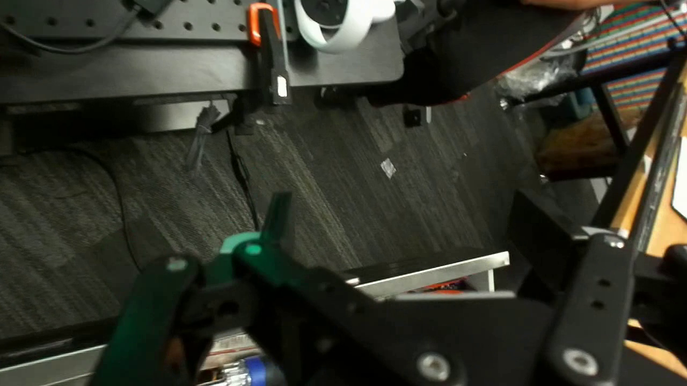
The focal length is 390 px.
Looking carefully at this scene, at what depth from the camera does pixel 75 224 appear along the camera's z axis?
94.7 centimetres

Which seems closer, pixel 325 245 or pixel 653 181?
pixel 653 181

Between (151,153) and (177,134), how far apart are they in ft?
0.285

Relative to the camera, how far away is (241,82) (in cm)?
39.2

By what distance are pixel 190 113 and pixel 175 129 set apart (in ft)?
0.191

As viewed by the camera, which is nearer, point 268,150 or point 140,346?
point 140,346

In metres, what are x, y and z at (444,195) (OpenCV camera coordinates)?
(0.400, 0.005, 1.590)

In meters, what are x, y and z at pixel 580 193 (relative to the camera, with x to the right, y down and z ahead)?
(1.242, -0.007, 2.079)

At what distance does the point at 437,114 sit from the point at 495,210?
519mm

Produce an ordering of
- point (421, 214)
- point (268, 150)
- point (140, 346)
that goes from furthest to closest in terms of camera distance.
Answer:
point (421, 214) → point (268, 150) → point (140, 346)

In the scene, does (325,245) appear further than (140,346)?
Yes

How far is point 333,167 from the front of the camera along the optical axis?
1330 mm

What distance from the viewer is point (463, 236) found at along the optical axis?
1.640 m

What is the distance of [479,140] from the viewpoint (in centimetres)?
171.3

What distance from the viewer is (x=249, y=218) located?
1168 millimetres

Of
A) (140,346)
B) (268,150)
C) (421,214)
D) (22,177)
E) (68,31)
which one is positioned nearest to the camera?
(140,346)

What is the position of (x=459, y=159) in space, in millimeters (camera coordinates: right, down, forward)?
(480, -147, 1646)

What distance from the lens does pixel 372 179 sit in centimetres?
141.1

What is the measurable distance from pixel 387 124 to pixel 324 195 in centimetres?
37.8

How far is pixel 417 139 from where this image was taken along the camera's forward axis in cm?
153.1

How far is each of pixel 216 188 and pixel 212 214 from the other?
73 millimetres

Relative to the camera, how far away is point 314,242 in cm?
128.1

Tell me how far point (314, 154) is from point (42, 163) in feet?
2.348
